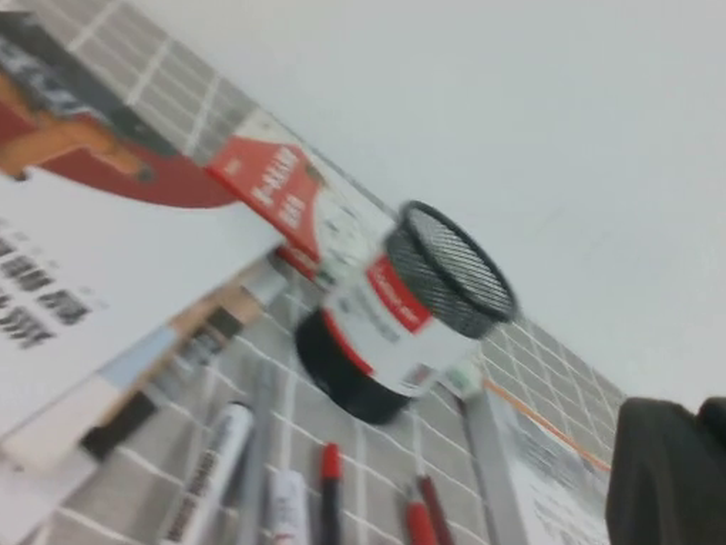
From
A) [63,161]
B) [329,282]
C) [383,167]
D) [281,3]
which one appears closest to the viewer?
[63,161]

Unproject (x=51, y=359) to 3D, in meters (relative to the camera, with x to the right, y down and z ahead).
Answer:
(-0.114, 0.032, 0.316)

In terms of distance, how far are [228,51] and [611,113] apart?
1.121 ft

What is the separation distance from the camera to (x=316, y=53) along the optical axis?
2.481 feet

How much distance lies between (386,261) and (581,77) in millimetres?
373

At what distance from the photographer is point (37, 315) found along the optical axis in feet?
1.082

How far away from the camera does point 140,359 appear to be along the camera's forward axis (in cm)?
35.4

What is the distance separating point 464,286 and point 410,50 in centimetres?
36.0

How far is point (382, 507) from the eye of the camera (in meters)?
0.438

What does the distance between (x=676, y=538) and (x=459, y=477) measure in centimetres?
44.5

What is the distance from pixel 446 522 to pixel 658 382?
539 mm

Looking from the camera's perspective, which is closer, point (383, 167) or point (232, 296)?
point (232, 296)

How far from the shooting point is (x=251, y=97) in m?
0.776

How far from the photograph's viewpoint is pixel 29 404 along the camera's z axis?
0.955 feet

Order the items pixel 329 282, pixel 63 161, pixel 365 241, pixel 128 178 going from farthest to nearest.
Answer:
pixel 365 241 → pixel 329 282 → pixel 128 178 → pixel 63 161

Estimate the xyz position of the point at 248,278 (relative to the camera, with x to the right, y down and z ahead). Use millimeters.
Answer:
(-68, 3, 508)

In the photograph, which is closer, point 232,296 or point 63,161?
point 63,161

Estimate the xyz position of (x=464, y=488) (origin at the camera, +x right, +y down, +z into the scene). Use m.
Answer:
(0.061, 0.129, 0.514)

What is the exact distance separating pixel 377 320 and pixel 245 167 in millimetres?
186

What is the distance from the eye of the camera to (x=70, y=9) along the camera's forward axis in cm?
63.3

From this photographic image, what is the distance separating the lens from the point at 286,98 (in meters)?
0.778

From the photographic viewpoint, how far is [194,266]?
1.461ft

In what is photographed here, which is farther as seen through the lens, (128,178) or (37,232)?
(128,178)
